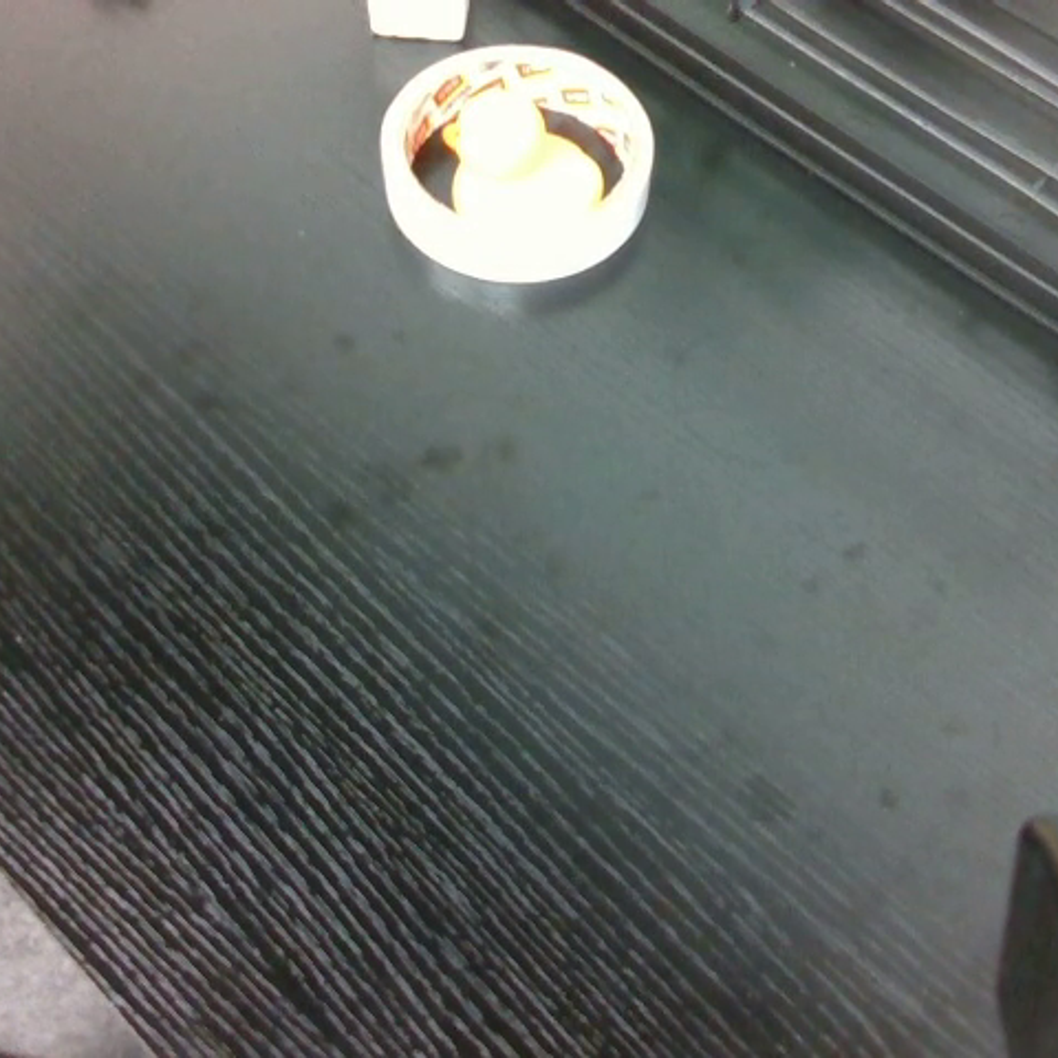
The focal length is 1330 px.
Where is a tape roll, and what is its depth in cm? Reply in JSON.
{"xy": [571, 87], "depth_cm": 47.8}
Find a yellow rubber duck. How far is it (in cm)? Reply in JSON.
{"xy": [523, 175], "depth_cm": 44.0}
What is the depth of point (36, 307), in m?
0.431
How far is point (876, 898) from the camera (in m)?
0.356
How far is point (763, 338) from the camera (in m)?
0.445
